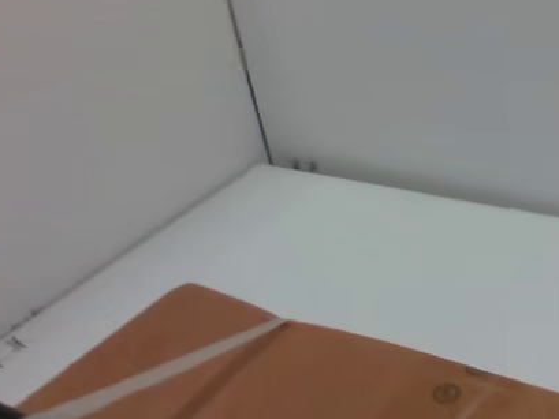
Operator: depth of the spot at pixel <7, 53>
Measure in cm. Answer in JSON.
Robot: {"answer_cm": 67.8}
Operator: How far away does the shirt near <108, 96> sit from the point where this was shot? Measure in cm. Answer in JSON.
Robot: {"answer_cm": null}
Operator: Where in the image do you see the box, and how far from the camera (in cm)? Answer in JSON.
Robot: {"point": [357, 411], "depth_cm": 49.7}
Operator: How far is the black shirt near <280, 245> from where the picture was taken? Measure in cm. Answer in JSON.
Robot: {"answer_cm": null}
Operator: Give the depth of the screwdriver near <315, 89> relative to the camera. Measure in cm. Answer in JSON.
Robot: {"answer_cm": null}
